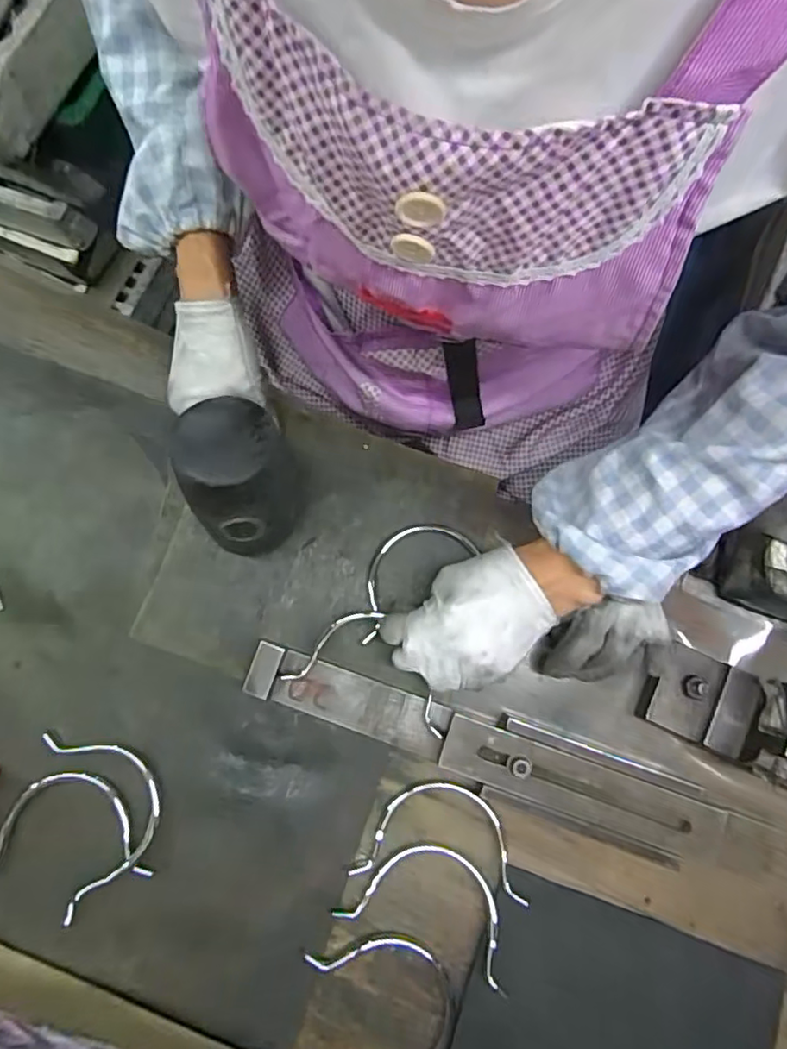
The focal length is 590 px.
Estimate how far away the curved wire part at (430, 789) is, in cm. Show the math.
Opposite edges: (347, 874), (528, 903)
Physical size ≈ 13.2 cm
Size in the image = √((528 - 347)² + (903 - 874)²) = 183 px
Distance = focal length · physical size / size in the image = 590 · 13.2 / 183 = 42.6 cm
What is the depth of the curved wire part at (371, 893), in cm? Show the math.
Opposite edges: (332, 913), (499, 988)
Physical size ≈ 12.9 cm
Size in the image = √((499 - 332)² + (988 - 913)²) = 183 px
Distance = focal length · physical size / size in the image = 590 · 12.9 / 183 = 41.6 cm
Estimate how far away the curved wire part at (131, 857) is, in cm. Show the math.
Opposite edges: (45, 732), (67, 927)
Physical size ≈ 13.9 cm
Size in the image = √((67 - 45)² + (927 - 732)²) = 196 px
Distance = focal length · physical size / size in the image = 590 · 13.9 / 196 = 41.8 cm
